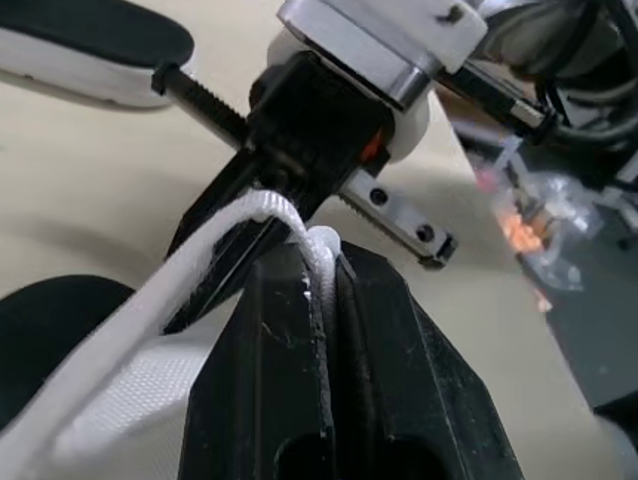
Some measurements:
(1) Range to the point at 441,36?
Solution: Maybe 7.0 inches.
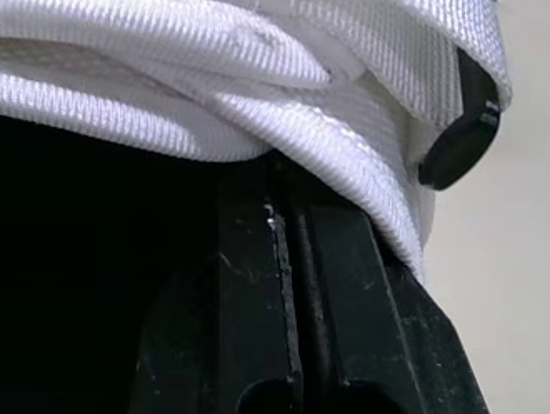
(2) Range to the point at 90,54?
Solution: Maybe 2.6 inches.
